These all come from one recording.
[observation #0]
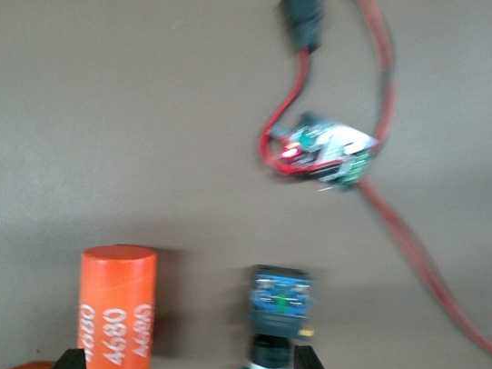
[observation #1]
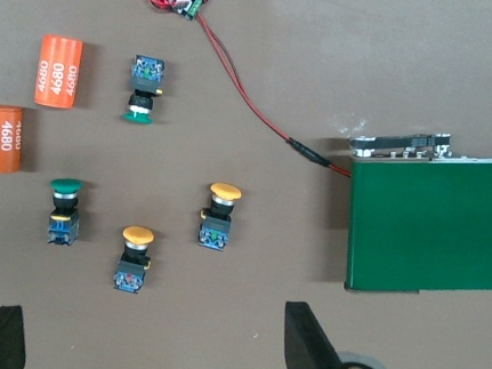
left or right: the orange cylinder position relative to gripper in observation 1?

left

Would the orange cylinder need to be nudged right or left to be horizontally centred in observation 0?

right

